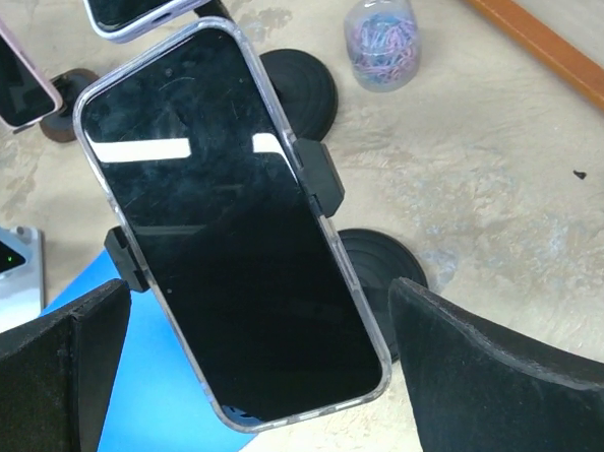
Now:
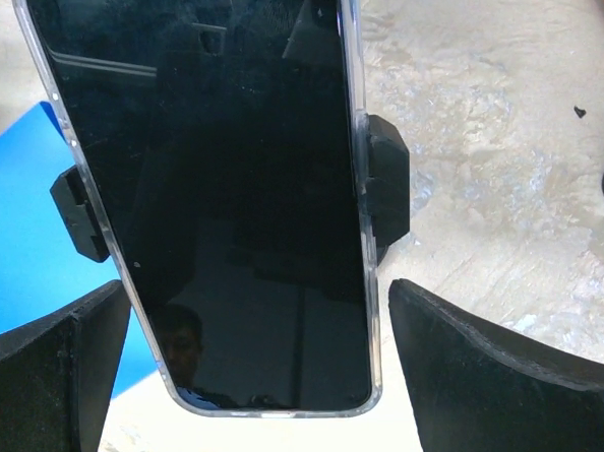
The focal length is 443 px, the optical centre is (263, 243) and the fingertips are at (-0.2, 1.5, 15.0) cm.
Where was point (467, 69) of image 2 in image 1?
[464, 157]
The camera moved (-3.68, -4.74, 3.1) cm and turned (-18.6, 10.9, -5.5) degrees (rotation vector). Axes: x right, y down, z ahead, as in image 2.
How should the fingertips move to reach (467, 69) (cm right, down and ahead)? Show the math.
In image 1: (464, 157)
Lens distortion: small
Corrected for the turn = (464, 157) rotated by (18.6, -10.9, 5.5) degrees = (400, 22)
Disparity in x = 400 - 467 = -67 px
Pixels from centre = 400 - 263 = 137 px
Depth = (focal length * move right - pixels from centre * move ahead) / disparity = (443 * (-3.68) - 137 * 3.1) / (-67) = (-1630.24 - 424.7) / (-67) = -2054.94 / (-67) = 30.7 cm
Right of the camera ~ 14.3 cm
Down from the camera ~ -12.2 cm
Offset = (right, down, depth) - fingertips = (14.3, -12.2, 30.7) - (-0.2, 1.5, 15.0) = (14.5, -13.7, 15.7) cm
Between the fingers? no
